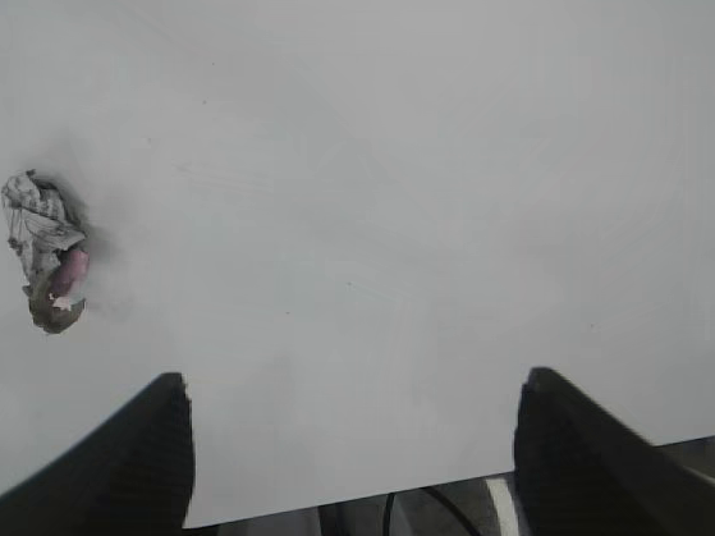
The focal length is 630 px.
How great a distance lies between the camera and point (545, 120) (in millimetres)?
296

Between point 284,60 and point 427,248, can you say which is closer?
point 284,60

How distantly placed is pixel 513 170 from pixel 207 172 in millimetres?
144

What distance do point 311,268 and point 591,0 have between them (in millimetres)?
178

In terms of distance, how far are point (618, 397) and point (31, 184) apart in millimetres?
301

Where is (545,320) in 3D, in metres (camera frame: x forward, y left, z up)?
(0.317, -0.095, -0.026)

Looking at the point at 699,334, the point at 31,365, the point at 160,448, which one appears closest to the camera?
the point at 160,448

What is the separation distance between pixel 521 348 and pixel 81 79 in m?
0.24

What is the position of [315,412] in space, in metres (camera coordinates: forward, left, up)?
(0.317, 0.021, -0.073)

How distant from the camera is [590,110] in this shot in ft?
0.97

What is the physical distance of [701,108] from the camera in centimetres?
30.0

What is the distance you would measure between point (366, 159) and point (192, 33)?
9.4 cm

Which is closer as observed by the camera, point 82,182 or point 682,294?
point 82,182

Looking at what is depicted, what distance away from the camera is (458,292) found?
0.31m

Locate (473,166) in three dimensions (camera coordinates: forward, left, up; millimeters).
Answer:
(297, -55, 48)

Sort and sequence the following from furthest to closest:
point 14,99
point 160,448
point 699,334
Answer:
point 699,334
point 14,99
point 160,448

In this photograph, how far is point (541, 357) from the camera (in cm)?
32.1

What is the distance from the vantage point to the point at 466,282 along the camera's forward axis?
0.31m

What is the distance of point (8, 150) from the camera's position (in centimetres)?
27.9

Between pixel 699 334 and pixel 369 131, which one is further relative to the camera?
pixel 699 334

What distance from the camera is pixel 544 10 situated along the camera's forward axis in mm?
285

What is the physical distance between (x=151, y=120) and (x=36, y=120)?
0.161 ft

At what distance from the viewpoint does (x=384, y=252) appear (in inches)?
11.92
